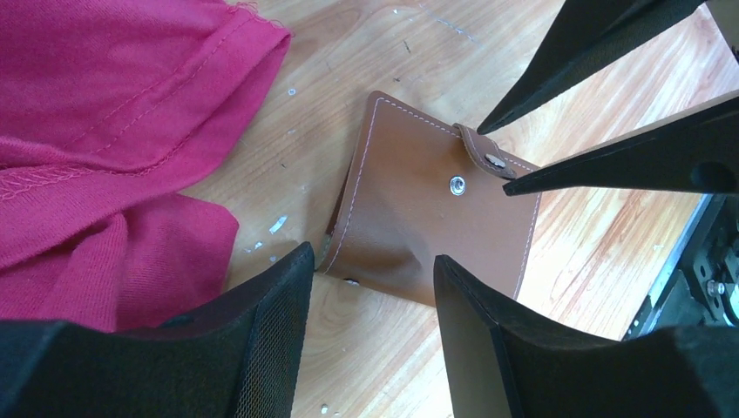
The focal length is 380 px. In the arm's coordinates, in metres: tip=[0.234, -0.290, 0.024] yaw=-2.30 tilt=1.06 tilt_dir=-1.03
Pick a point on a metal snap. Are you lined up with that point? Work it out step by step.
Metal snap: at (457, 185)
Where the gripper would land if it went straight down: (373, 259)
Error right in the image ≈ 0.039 m
Error up in the image ≈ 0.034 m
Image right, in the arm's axes = (cos(yaw), sin(yaw)) = (cos(-2.30), sin(-2.30)) = (-0.666, -0.746)
Image up, in the arm's axes = (-sin(yaw), cos(yaw)) = (0.746, -0.666)
Move = error right × image right + error up × image up = 0.039 × (-0.666, -0.746) + 0.034 × (0.746, -0.666) = (-0.001, -0.052) m
New position = tip + move = (0.234, -0.290) + (-0.001, -0.052) = (0.233, -0.342) m
Distance to move = √((-0.001)² + (-0.052)²) = 0.052 m
Lined up (within 0.02 m)? 0.052 ≥ 0.02, so no
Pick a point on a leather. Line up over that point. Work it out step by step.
Leather: at (401, 222)
Where the gripper would land if it went straight down: (373, 259)
Error right in the image ≈ 0.012 m
Error up in the image ≈ 0.016 m
Image right, in the arm's axes = (cos(yaw), sin(yaw)) = (cos(-2.30), sin(-2.30)) = (-0.666, -0.746)
Image up, in the arm's axes = (-sin(yaw), cos(yaw)) = (0.746, -0.666)
Move = error right × image right + error up × image up = 0.012 × (-0.666, -0.746) + 0.016 × (0.746, -0.666) = (0.004, -0.020) m
New position = tip + move = (0.234, -0.290) + (0.004, -0.020) = (0.238, -0.310) m
Distance to move = √(0.004² + (-0.020)²) = 0.02040 m
Lined up already (within 0.02 m)? 0.02040 ≥ 0.02, so no
